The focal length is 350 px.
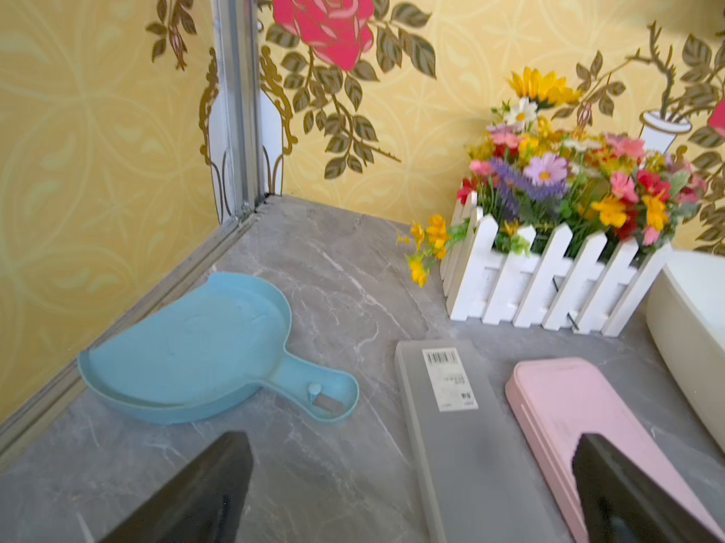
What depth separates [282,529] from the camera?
226 millimetres

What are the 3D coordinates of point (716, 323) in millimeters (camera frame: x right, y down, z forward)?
(424, 59, 378)

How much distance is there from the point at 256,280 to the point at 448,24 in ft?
1.160

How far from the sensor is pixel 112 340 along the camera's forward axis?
1.018ft

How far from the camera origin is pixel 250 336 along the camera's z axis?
33.0cm

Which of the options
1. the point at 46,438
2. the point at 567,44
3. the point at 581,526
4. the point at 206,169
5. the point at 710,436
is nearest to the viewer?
the point at 581,526

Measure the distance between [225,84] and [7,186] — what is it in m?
0.263

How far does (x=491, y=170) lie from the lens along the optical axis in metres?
0.302

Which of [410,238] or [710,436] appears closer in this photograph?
[710,436]

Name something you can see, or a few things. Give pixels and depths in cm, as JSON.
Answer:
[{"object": "pink case", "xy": [554, 405], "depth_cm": 27.1}, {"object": "barcode label", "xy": [450, 379], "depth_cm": 28.9}, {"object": "frosted grey pencil case", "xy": [472, 466], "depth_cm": 24.0}]

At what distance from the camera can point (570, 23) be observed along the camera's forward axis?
1.218 ft

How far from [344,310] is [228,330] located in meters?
0.107

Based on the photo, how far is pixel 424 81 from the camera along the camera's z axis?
440 mm

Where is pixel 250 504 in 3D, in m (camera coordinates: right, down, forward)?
(-0.066, 0.133, 0.234)

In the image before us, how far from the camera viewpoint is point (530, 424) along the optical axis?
10.55 inches

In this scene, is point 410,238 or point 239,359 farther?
point 410,238

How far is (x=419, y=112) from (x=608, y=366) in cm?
36.1

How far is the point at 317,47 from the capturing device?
1.480 ft
